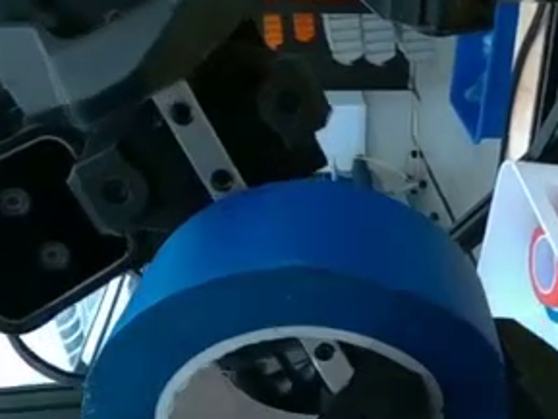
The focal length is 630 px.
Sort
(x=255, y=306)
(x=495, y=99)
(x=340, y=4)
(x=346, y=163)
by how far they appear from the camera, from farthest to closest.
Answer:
(x=346, y=163) > (x=340, y=4) > (x=495, y=99) > (x=255, y=306)

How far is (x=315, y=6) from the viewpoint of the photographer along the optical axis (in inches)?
98.71

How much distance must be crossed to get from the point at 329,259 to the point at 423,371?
0.067 feet

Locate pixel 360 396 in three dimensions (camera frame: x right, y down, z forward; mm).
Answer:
(10, 23, 74)

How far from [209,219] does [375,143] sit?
486.9 centimetres

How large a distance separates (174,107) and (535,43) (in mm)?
471

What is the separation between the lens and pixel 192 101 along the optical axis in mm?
170

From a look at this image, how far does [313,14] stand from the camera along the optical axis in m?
2.535

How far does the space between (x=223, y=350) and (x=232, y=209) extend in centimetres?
2.2

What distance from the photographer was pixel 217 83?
0.575 ft

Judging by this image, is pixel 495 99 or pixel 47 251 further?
pixel 495 99

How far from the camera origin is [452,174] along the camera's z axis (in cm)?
356.0

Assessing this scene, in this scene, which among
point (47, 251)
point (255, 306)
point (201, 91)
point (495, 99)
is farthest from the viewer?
point (495, 99)

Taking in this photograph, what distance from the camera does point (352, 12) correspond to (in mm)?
2539

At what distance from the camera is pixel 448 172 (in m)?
3.609

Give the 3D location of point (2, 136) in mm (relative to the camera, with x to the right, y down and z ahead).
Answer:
(-78, -21, 198)

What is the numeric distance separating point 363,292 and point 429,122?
4156 mm

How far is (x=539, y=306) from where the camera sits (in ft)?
1.596

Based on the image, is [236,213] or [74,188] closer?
[236,213]

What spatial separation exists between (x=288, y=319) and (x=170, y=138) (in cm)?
11.0

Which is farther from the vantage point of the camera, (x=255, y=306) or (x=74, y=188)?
(x=74, y=188)

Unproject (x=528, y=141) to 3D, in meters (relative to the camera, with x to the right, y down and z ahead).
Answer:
(0.233, -0.064, 0.560)

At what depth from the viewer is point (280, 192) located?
0.313 ft
